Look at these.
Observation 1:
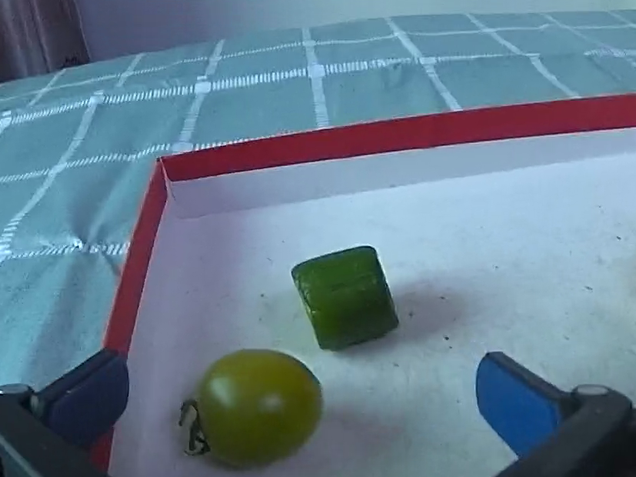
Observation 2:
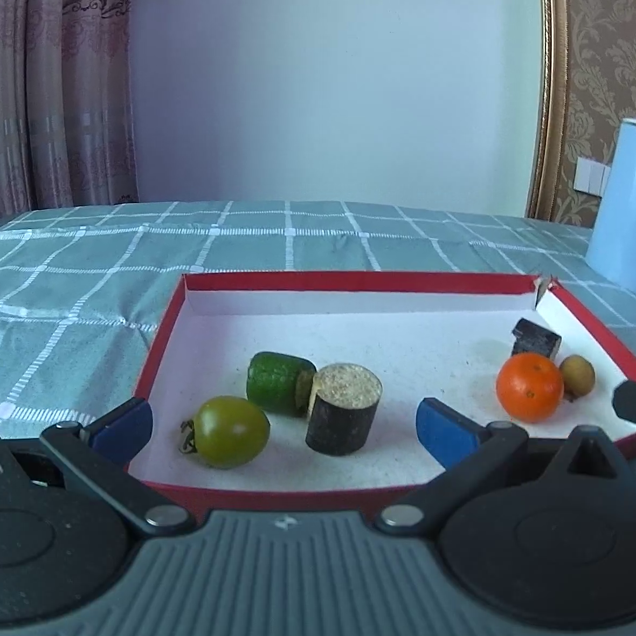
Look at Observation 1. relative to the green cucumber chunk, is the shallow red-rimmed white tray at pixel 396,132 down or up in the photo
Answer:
Up.
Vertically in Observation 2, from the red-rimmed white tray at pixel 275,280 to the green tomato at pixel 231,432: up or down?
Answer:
Down.
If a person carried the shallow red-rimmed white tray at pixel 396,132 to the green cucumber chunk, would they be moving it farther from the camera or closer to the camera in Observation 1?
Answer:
Closer.
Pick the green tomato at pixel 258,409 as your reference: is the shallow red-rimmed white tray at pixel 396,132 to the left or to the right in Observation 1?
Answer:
Right.
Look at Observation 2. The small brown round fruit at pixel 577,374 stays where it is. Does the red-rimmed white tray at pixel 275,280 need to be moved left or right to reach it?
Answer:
Right.
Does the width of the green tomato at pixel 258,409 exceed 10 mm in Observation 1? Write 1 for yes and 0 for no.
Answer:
1
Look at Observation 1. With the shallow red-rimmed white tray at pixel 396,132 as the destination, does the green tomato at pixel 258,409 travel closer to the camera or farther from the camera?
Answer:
Farther.
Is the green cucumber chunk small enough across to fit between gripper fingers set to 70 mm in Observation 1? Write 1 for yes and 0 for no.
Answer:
1
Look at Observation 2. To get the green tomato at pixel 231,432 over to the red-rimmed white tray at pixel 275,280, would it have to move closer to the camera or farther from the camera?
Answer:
Farther.
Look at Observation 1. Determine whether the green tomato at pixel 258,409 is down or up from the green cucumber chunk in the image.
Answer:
Down.
